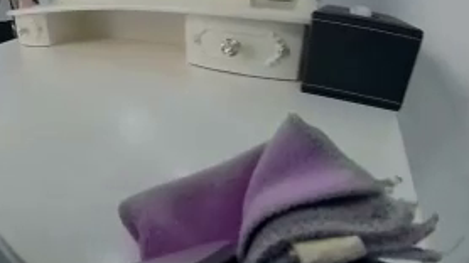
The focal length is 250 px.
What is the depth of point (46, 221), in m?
0.129
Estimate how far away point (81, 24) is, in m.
0.527
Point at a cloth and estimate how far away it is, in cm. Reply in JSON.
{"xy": [294, 191], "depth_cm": 9.1}
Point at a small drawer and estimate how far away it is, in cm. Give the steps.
Position in the image: (265, 49)
Endpoints: (241, 72), (245, 20)
Size in pixels = √((245 - 241)² + (72 - 20)²) = 52 px
Physical size ≈ 6.8 cm
Depth = focal length · physical size / size in pixels = 250 · 6.8 / 52 = 32.7 cm
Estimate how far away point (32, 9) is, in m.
0.421
